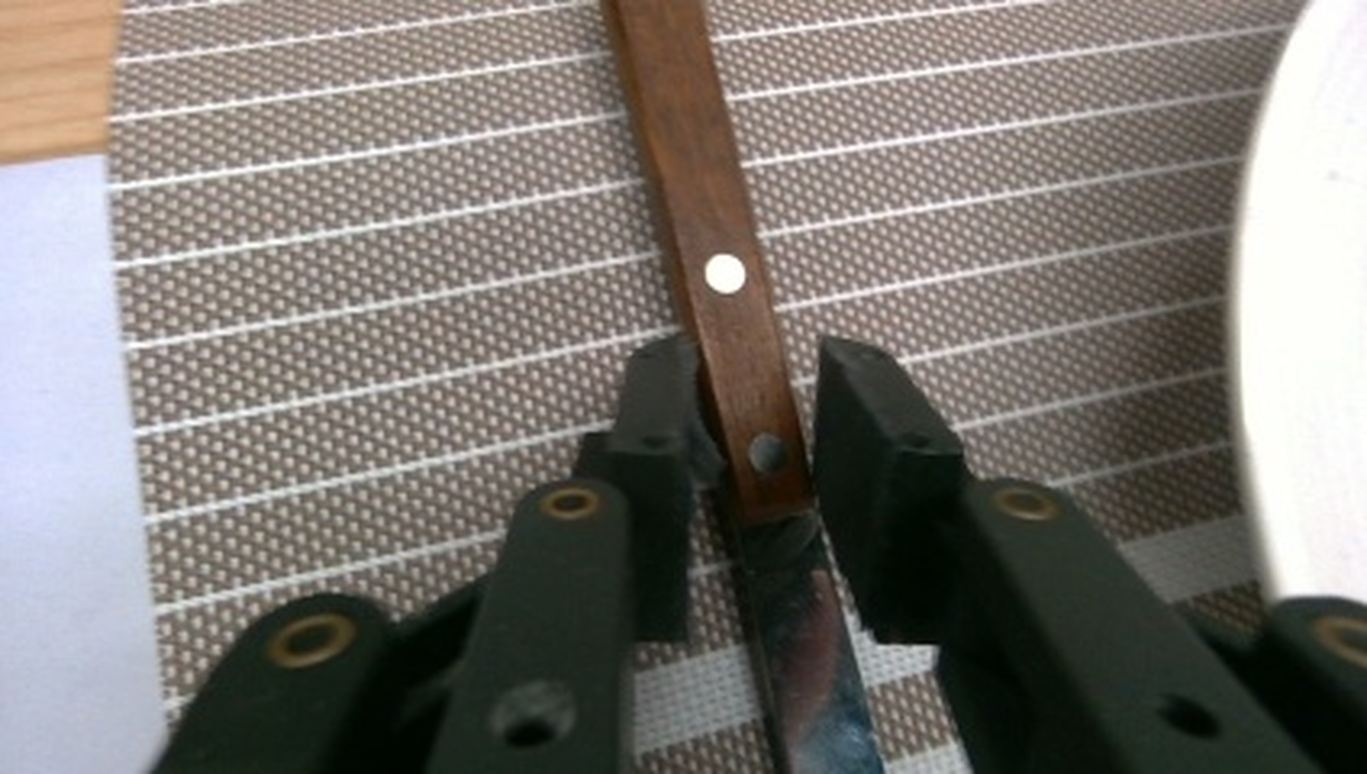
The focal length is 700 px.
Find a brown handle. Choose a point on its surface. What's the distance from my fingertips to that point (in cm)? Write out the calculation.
Where the fingertips would meet: at (746, 399), depth ≈ 11.2 cm
Brown handle: at (736, 359), depth ≈ 9.5 cm
Forward = object depth − fingertip depth = 9.5 − 11.2 = -1.7 cm
Right of the fingertips ≈ -0.3 cm
Down from the fingertips ≈ -0.6 cm
Straight-line distance = √(forward² + right² + down²) = √((-1.7)² + (-0.3)² + (-0.6)²) = 1.8 cm
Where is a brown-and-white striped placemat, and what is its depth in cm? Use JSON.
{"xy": [391, 282], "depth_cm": 11.1}
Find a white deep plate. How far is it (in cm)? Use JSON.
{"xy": [1297, 317], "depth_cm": 9.4}
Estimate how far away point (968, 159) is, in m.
0.13
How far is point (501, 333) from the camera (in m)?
0.11
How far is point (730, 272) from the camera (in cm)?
9.7
